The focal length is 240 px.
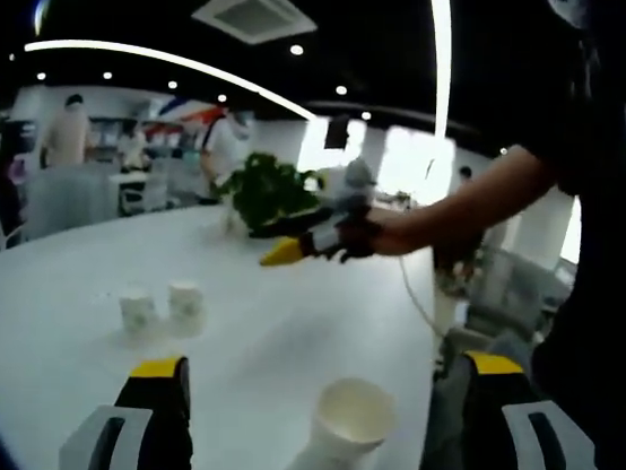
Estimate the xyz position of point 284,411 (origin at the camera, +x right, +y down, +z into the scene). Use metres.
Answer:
(-0.037, 0.214, 0.235)

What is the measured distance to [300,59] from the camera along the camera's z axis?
10.451ft

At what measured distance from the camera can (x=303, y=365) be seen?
1.059ft

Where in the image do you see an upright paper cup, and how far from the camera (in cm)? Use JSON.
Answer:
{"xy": [354, 414], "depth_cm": 15.6}

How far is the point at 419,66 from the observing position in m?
2.584

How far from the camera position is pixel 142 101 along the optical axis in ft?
11.150

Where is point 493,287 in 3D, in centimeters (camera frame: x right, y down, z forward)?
(94.7, 25.4, 98.5)

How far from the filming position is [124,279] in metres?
0.417

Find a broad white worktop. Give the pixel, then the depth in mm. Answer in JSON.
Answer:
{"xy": [274, 328], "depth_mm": 398}

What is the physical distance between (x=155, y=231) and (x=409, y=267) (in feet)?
3.161

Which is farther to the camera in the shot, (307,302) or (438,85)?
(438,85)

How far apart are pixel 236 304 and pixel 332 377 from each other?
24.0 centimetres

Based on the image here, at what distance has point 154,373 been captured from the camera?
0.069 meters

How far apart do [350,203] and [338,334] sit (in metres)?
0.241

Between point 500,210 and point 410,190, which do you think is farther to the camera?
point 410,190

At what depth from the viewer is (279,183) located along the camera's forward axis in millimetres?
713

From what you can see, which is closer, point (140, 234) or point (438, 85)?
point (140, 234)

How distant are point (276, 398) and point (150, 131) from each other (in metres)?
5.341

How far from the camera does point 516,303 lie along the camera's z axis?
0.886 m
